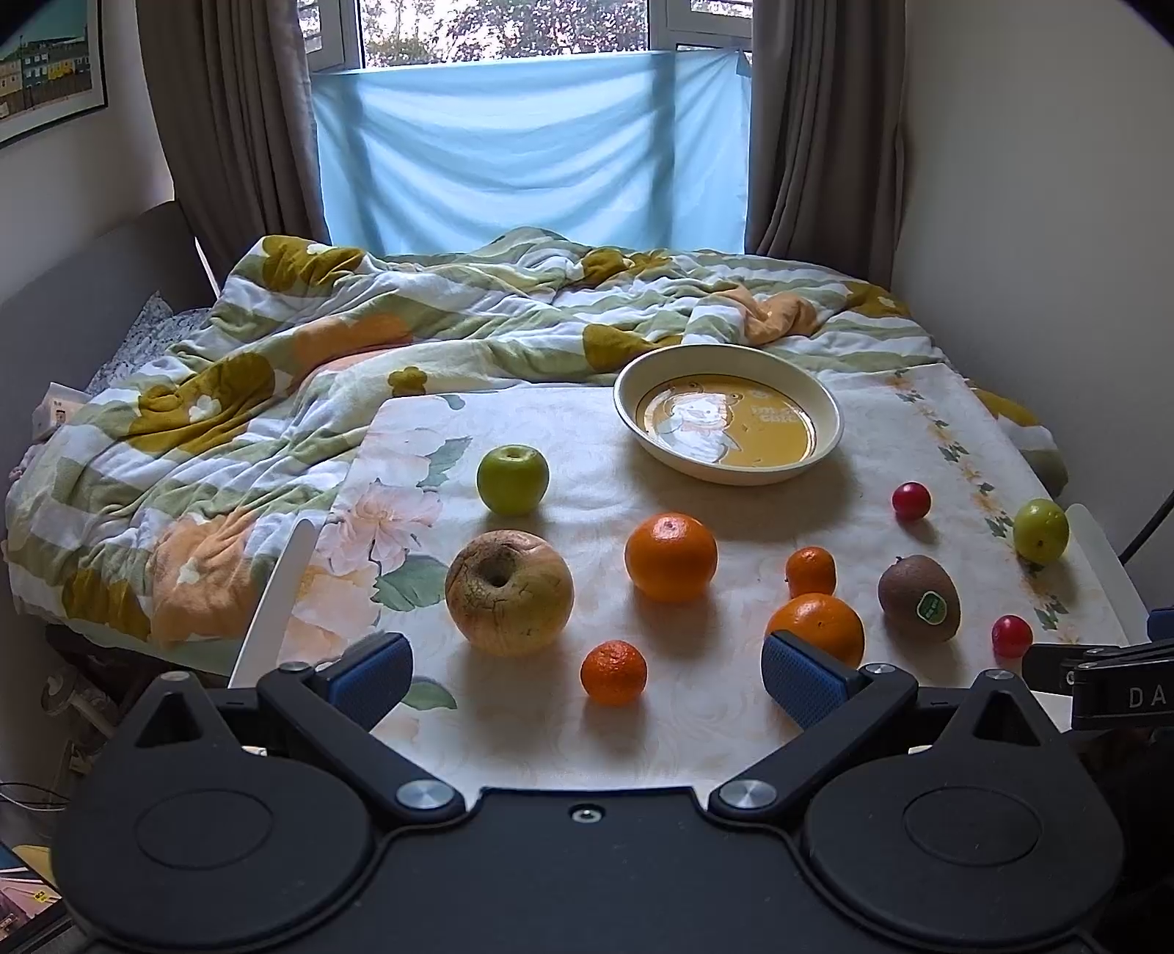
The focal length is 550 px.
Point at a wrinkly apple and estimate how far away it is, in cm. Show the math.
Pixel: (508, 591)
Edge pixels: (464, 548), (555, 639)
Span in pixels = sqrt((555 - 464)^2 + (639 - 548)^2) = 129 px
Physical span ≈ 7.1 cm
Depth = focal length * physical span / span in pixels = 550 * 7.1 / 129 = 30.3 cm
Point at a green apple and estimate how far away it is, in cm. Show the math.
Pixel: (512, 479)
Edge pixels: (475, 480), (549, 480)
Span in pixels = 549 - 475 = 74 px
Physical span ≈ 5.2 cm
Depth = focal length * physical span / span in pixels = 550 * 5.2 / 74 = 38.6 cm
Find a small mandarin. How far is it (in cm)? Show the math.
Pixel: (613, 672)
Edge pixels: (580, 673), (647, 673)
Span in pixels = 647 - 580 = 67 px
Physical span ≈ 3.6 cm
Depth = focal length * physical span / span in pixels = 550 * 3.6 / 67 = 29.6 cm
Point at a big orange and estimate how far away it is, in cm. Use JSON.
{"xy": [670, 556], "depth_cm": 32.0}
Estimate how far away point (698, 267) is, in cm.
120.6
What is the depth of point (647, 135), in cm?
132.3
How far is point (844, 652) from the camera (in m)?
0.264
